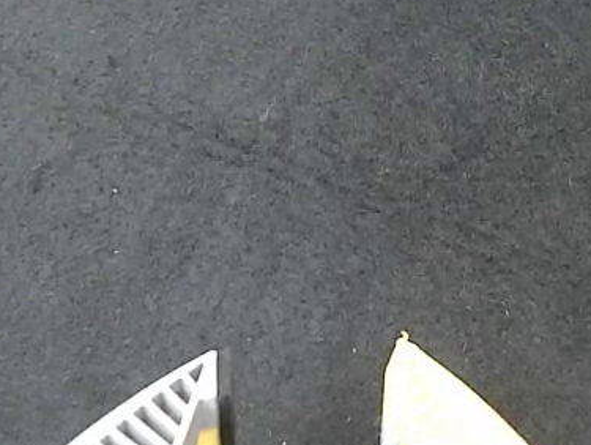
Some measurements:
The spot at x=123, y=147 — depth?
(A) 138 mm
(B) 215 mm
=> B
So how far is the spot at x=123, y=147 from the spot at x=16, y=426?
(A) 60 mm
(B) 86 mm
=> B
Need depth of the spot at x=429, y=90 from the camera.
(A) 32 mm
(B) 62 mm
(C) 120 mm
(D) 230 mm
=> D
Less than 300 mm between the lens and the spot at x=33, y=425?
(A) Yes
(B) No
=> A
From the camera's point of view, which is nearer: the spot at x=194, y=250 or the spot at x=372, y=95?
(A) the spot at x=372, y=95
(B) the spot at x=194, y=250
=> B
What is the distance between the camera and the spot at x=531, y=115?
(A) 108 mm
(B) 227 mm
=> B
What's the camera depth reading for the spot at x=16, y=426?
(A) 299 mm
(B) 170 mm
=> B
